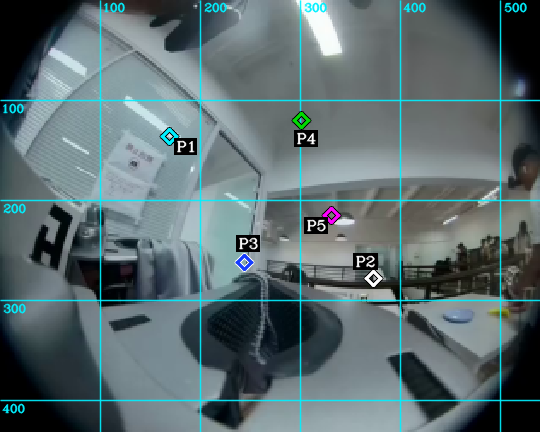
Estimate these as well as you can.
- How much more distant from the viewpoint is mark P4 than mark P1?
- 1.29 m.
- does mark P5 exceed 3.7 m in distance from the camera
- Yes.
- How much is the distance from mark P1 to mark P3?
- 1.44 m.
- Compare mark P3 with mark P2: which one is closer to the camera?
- Mark P3.
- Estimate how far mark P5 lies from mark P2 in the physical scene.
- 3.50 m.
